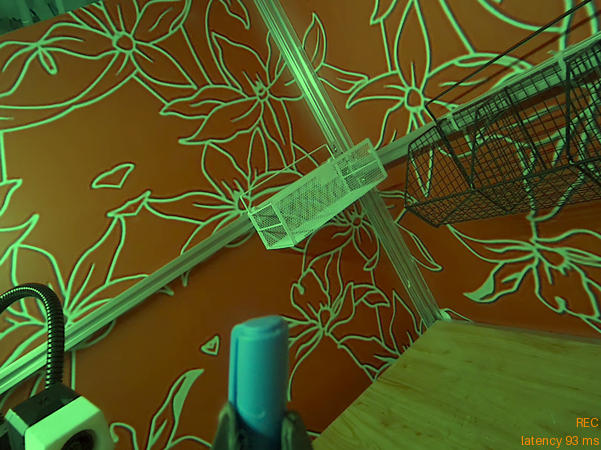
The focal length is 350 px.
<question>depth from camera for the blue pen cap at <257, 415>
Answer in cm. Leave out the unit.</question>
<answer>8.3</answer>
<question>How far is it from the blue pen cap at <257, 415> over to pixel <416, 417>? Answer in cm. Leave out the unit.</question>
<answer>65.1</answer>
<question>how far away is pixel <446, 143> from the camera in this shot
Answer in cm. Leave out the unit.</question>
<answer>63.1</answer>
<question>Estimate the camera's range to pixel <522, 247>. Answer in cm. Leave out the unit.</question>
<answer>66.2</answer>
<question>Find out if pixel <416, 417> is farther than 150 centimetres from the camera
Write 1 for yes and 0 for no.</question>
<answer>0</answer>
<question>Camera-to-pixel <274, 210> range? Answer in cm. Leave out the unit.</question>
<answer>61.2</answer>
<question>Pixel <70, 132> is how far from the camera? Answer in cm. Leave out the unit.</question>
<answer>63.0</answer>
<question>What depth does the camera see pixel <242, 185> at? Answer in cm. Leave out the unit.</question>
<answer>76.9</answer>
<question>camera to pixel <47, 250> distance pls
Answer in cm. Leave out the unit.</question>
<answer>59.0</answer>
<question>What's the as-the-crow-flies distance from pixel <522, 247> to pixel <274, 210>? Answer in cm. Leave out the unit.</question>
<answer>43.6</answer>
